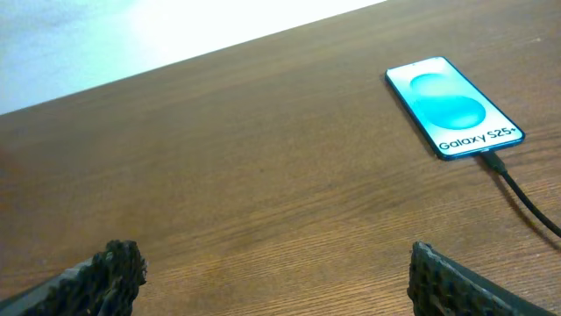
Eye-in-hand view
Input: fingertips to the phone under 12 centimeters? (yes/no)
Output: No
